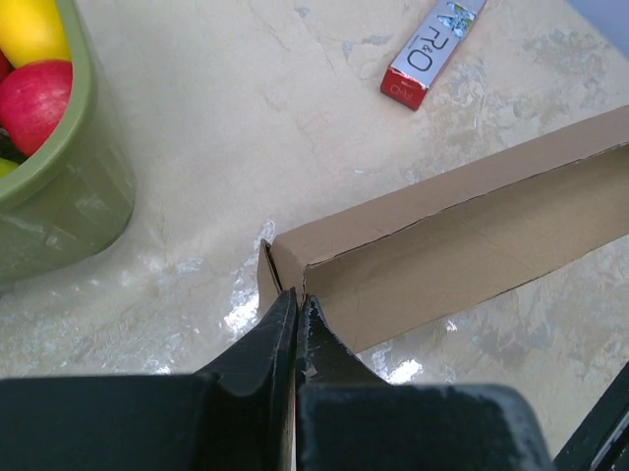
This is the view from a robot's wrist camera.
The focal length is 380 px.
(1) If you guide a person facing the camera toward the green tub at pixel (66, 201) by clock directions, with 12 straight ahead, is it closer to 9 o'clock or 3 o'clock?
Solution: 3 o'clock
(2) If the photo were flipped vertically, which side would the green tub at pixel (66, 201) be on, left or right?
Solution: left
